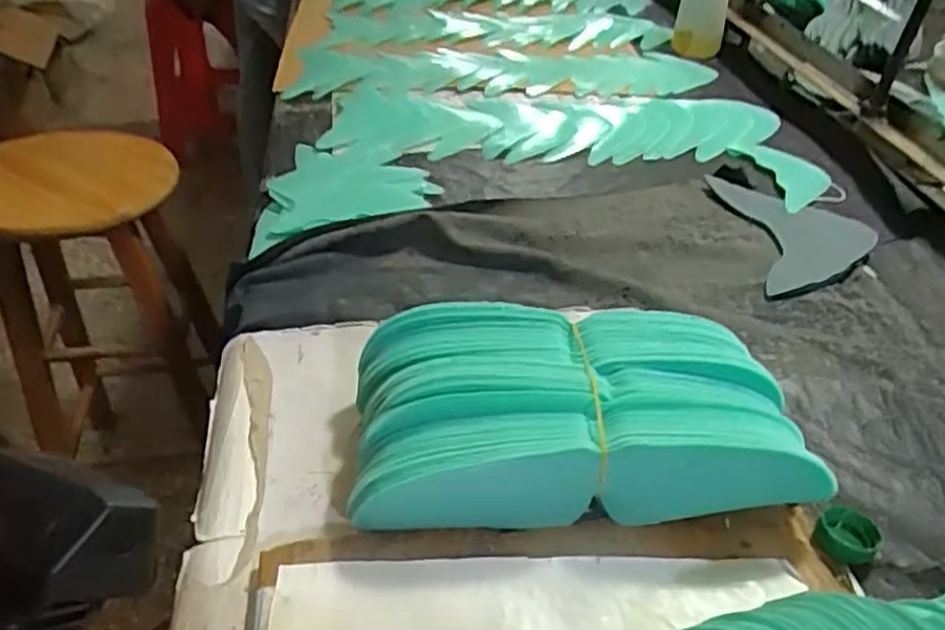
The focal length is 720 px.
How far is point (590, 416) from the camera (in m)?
0.367
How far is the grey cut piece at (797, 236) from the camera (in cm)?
61.2
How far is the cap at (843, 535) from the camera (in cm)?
39.0
